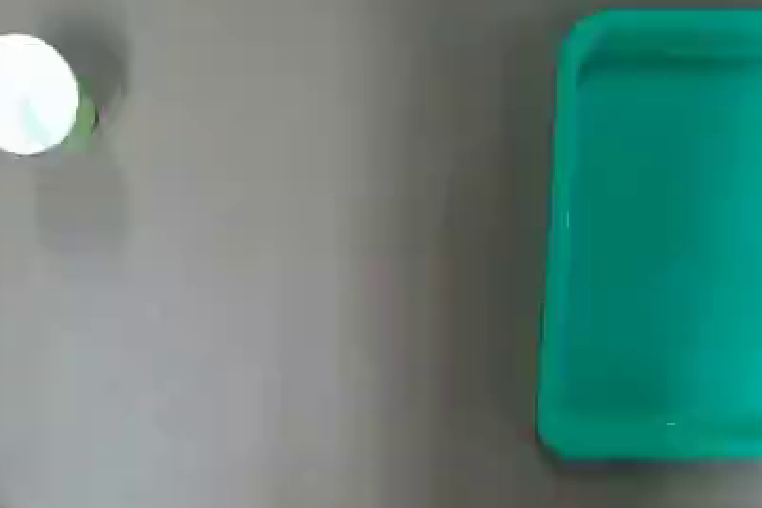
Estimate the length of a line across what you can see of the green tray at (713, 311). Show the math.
Real span ≈ 33.4 cm
Edges: (708, 12), (708, 455)
Span in pixels = 455 - 12 = 443 px
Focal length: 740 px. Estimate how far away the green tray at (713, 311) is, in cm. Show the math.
Depth = focal length · real span / span in pixels = 740 · 33.4 / 443 = 55.8 cm
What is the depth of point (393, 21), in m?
0.548
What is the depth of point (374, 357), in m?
0.596
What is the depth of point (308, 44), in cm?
55.1
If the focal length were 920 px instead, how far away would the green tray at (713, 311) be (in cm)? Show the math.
Depth = focal length · real span / span in pixels = 920 · 33.4 / 443 = 69.4 cm
